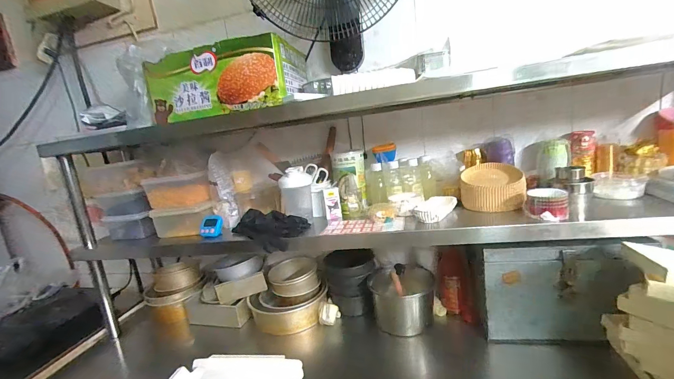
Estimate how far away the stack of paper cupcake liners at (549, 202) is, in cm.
67.6
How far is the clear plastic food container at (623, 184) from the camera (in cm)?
76.2
